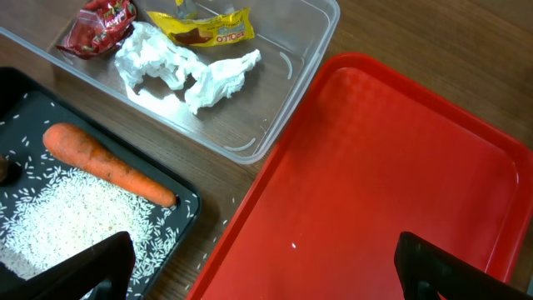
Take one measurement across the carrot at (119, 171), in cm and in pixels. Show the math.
Actual span: about 15.0 cm
Edge pixels: (46, 131), (175, 203)
Apparent span = sqrt((175 - 46)^2 + (203 - 131)^2) = 148 px
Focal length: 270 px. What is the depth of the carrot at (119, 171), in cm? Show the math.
Depth = focal length * actual span / apparent span = 270 * 15.0 / 148 = 27.4 cm
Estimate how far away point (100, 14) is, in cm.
32.6
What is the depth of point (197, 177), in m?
0.31
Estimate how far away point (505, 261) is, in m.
0.31
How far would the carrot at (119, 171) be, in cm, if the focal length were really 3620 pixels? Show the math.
Depth = focal length * actual span / apparent span = 3620 * 15.0 / 148 = 366.9 cm
